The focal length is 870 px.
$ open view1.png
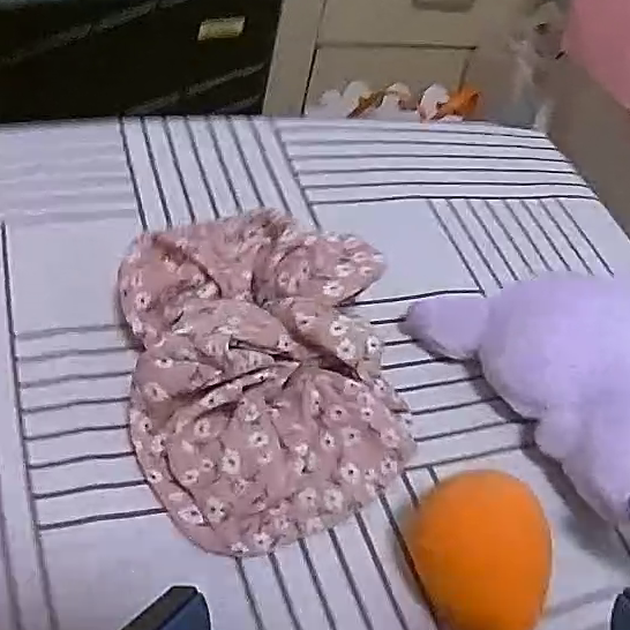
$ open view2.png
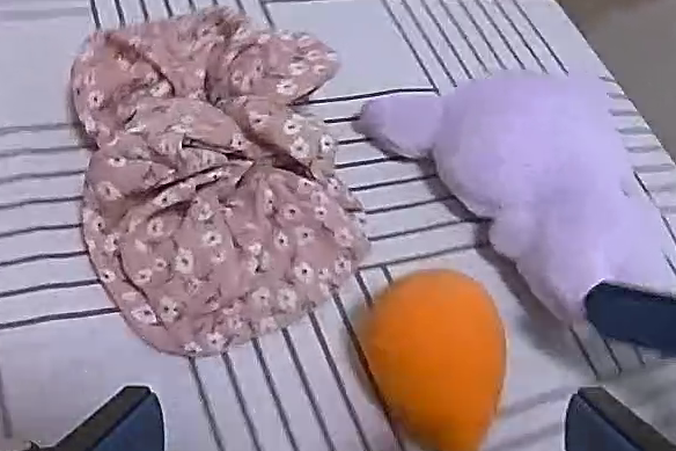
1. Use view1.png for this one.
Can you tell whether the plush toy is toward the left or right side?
right
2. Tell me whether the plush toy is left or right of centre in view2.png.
right
